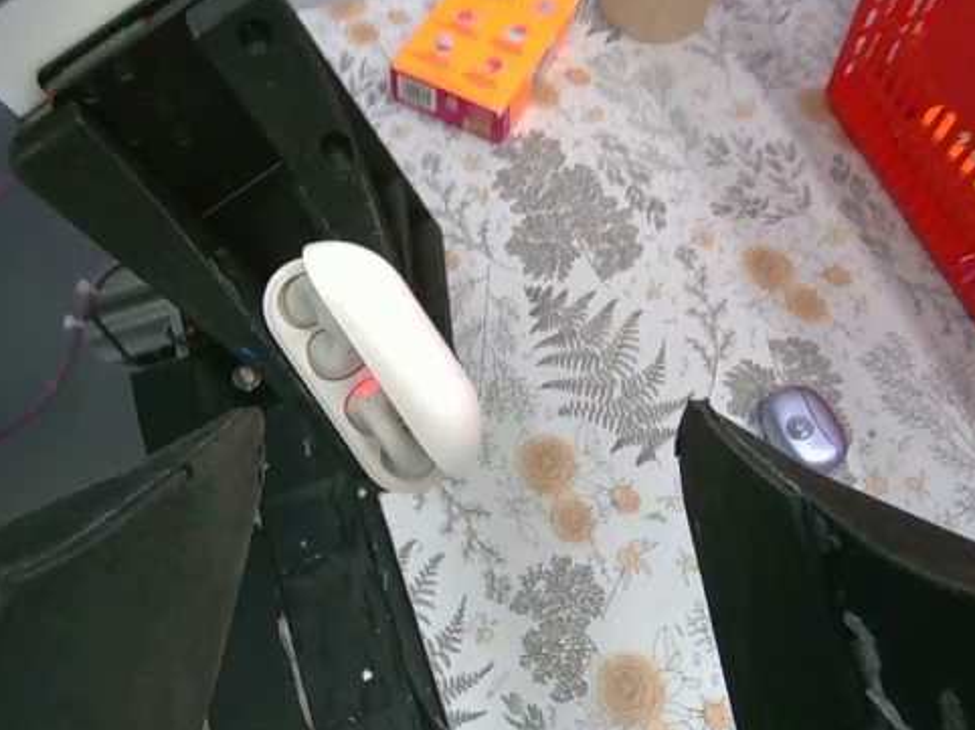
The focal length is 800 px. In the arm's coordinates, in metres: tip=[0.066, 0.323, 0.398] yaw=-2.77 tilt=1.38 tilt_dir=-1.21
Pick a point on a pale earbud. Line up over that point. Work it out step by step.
Pale earbud: pixel (371, 411)
Going straight down, the gripper lands at: (460, 659)
Offset right in the image ~ -0.024 m
Offset up in the image ~ 0.019 m
Image right, in the arm's axes = (cos(yaw), sin(yaw)) = (cos(-2.77), sin(-2.77)) = (-0.932, -0.363)
Image up, in the arm's axes = (-sin(yaw), cos(yaw)) = (0.363, -0.932)
Move = offset right * image right + offset up * image up = -0.024 * (-0.932, -0.363) + 0.019 * (0.363, -0.932) = (0.029, -0.009) m
Goal = tip + move = (0.066, 0.323) + (0.029, -0.009) = (0.095, 0.314) m
Length of the move = sqrt(0.029**2 + (-0.009)**2) = 0.030 m
Lined up before moving (within 0.02 m)? 0.030 >= 0.02, so no
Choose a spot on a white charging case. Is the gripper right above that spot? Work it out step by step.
White charging case: pixel (367, 296)
Going straight down, the gripper lands at: (460, 659)
Offset right in the image ~ -0.023 m
Offset up in the image ~ 0.038 m
Image right, in the arm's axes = (cos(yaw), sin(yaw)) = (cos(-2.77), sin(-2.77)) = (-0.932, -0.363)
Image up, in the arm's axes = (-sin(yaw), cos(yaw)) = (0.363, -0.932)
Move = offset right * image right + offset up * image up = -0.023 * (-0.932, -0.363) + 0.038 * (0.363, -0.932) = (0.035, -0.027) m
Goal = tip + move = (0.066, 0.323) + (0.035, -0.027) = (0.101, 0.296) m
Length of the move = sqrt(0.035**2 + (-0.027)**2) = 0.044 m
Lined up (within 0.02 m)? 0.044 >= 0.02, so no
